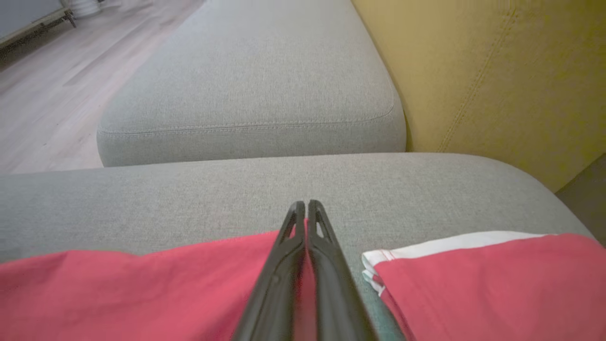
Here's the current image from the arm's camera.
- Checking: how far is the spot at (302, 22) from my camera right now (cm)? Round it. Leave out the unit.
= 55
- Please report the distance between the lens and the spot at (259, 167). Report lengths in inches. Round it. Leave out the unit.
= 10
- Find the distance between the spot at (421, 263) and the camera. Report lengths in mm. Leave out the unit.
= 145
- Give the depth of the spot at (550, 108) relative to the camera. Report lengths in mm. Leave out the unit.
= 278
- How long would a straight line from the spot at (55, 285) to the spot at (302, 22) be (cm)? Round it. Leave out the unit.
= 63
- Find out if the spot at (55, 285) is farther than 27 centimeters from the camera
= no
